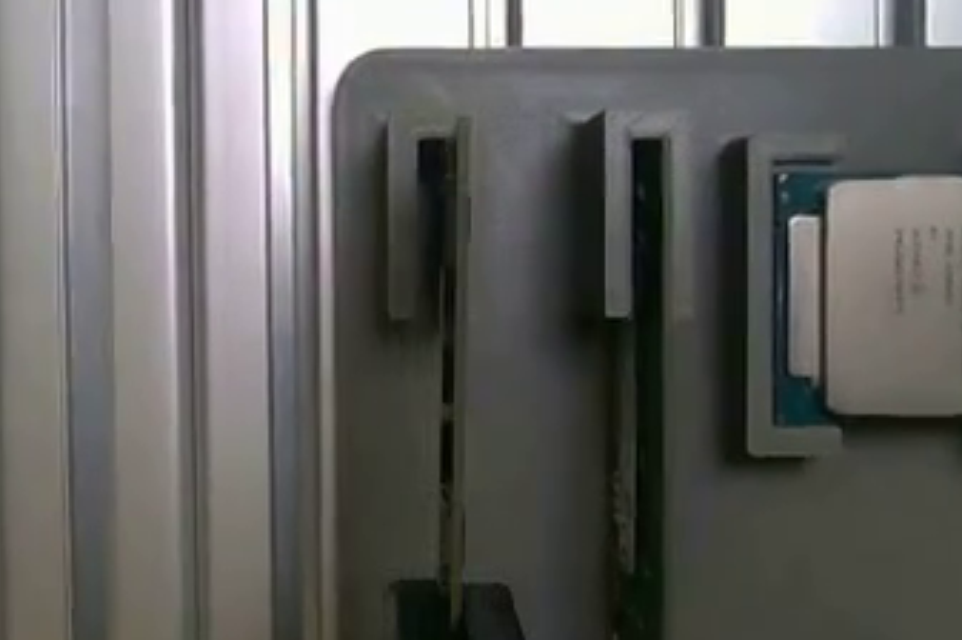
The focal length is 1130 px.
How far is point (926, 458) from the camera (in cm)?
21.1
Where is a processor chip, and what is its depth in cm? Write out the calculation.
Position in the image: (929, 258)
Opposite edges: (929, 178), (929, 415)
Apparent span = 415 - 178 = 237 px
Real span ≈ 4.2 cm
Distance from the camera = focal length * real span / apparent span = 1130 * 4.2 / 237 = 20.0 cm
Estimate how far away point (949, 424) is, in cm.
21.1
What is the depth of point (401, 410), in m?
0.212
